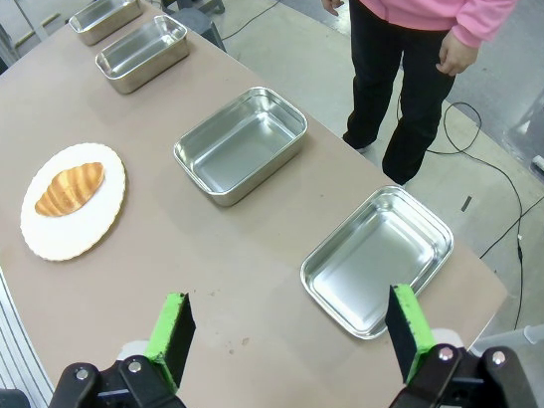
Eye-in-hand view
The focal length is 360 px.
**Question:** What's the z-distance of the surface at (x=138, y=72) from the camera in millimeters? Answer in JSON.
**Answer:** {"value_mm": 621}

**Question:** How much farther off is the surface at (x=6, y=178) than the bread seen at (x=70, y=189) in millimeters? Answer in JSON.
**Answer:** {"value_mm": 79}

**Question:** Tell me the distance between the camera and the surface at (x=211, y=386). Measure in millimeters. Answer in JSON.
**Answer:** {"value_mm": 415}

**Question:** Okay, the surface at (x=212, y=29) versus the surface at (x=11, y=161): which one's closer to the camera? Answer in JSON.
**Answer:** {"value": "surface at (x=11, y=161)"}

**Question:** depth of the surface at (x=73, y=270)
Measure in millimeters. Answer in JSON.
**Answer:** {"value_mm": 500}

